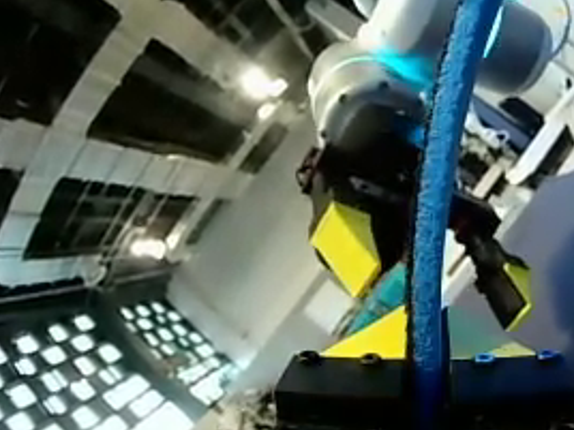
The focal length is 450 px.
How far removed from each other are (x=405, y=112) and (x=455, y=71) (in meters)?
0.280

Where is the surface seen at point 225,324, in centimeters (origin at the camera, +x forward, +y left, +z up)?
(820.2, 119.9, -200.1)

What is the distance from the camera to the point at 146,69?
5.965 metres

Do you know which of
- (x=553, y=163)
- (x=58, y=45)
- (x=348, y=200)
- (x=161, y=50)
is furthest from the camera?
(x=161, y=50)

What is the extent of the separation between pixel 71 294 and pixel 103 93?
13.908 feet

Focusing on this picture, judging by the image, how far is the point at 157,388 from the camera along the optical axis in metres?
7.557

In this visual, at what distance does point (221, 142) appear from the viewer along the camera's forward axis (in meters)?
7.979

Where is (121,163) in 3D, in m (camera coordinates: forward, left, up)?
(6.499, 2.536, 0.653)

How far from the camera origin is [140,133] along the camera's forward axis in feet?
22.024

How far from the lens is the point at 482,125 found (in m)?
3.861

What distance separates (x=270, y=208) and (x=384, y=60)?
24.410 feet

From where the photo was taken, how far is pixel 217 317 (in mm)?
8258

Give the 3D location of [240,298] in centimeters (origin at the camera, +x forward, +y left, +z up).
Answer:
(807.1, 87.3, -149.1)

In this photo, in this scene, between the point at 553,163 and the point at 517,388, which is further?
the point at 553,163

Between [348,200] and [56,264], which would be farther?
[56,264]

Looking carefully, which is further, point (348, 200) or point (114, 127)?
point (114, 127)

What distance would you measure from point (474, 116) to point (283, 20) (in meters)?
4.075

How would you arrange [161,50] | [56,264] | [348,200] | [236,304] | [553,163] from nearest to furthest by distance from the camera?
[348,200]
[553,163]
[161,50]
[56,264]
[236,304]

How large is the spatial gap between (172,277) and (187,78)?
3815mm

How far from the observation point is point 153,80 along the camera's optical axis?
6.157 m

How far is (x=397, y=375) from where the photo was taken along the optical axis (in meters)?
0.082

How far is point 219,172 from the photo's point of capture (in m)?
8.097

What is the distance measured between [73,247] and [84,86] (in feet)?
10.314
